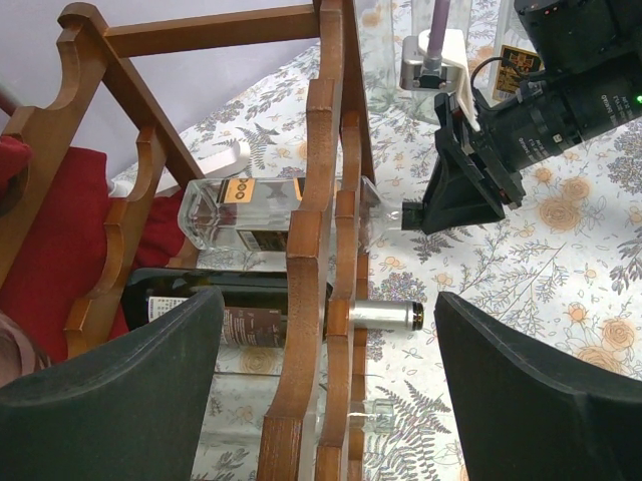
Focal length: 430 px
In the frame, the wine bottle @ column 158, row 288 relative to the black cap @ column 413, row 207 is on the left.
Toward the black cap @ column 413, row 207, the wine bottle @ column 158, row 288 must move in the image in this vertical direction: up.
